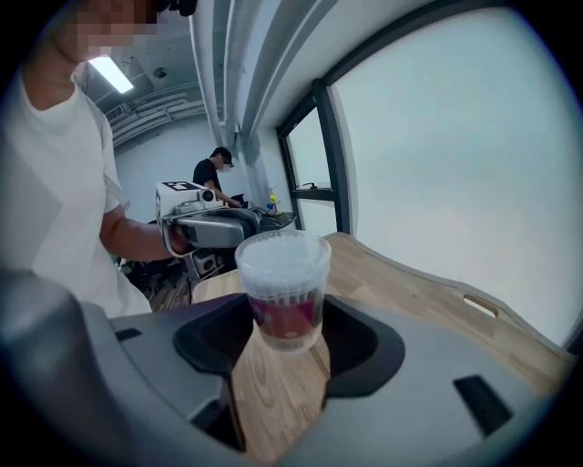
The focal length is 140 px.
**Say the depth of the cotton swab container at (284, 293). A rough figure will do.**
0.06 meters

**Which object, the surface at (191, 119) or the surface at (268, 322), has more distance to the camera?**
The surface at (191, 119)

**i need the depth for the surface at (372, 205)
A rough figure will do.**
0.84 meters

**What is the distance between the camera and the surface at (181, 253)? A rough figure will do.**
0.17 meters

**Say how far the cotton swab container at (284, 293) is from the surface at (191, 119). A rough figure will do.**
3.18 meters

